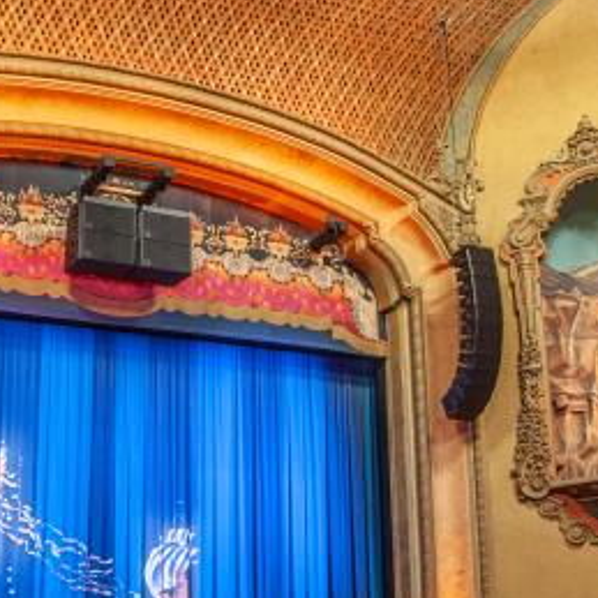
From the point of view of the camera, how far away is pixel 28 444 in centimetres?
1378

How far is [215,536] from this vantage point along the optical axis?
14.7m

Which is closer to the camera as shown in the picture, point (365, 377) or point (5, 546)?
point (5, 546)

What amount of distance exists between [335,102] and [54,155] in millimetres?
4083

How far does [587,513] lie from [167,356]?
239 inches

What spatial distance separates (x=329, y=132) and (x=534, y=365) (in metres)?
4.27

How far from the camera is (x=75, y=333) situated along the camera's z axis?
14.7 meters

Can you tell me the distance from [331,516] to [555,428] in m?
3.51

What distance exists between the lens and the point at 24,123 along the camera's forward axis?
1329cm

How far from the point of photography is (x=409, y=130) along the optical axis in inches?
622

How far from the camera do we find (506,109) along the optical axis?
15.8m

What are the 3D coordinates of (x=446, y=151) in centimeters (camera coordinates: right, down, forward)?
(204, -206, 1568)

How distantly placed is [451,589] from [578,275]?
4472 millimetres

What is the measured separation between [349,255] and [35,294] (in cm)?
484

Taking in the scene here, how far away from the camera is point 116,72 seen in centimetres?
1385

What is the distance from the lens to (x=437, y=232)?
15466 millimetres

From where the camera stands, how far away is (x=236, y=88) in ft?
48.1

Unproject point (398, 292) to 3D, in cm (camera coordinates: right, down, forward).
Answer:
(139, -7, 1558)

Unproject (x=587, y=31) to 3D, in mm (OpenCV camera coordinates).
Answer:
(3795, -3540, 15269)

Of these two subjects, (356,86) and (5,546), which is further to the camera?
(356,86)

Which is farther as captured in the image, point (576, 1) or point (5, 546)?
point (576, 1)
